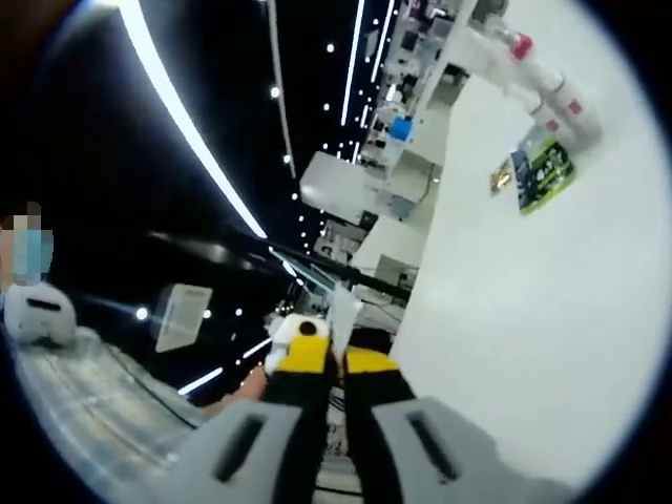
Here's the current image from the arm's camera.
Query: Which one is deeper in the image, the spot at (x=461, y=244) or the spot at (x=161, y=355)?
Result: The spot at (x=161, y=355)
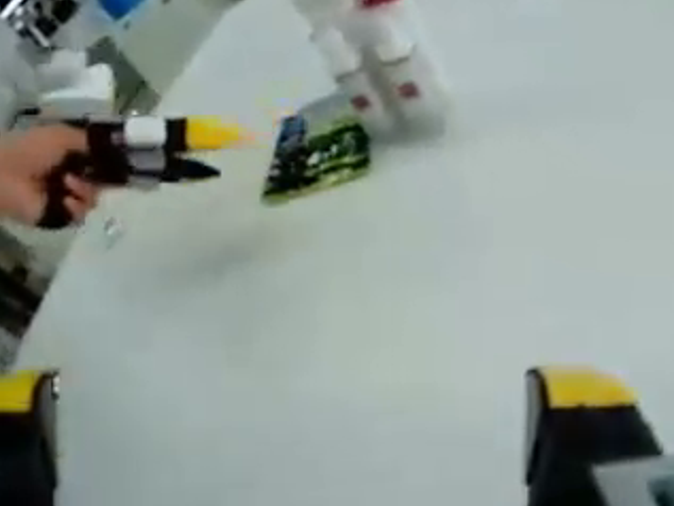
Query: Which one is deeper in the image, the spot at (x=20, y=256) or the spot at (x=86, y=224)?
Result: The spot at (x=20, y=256)
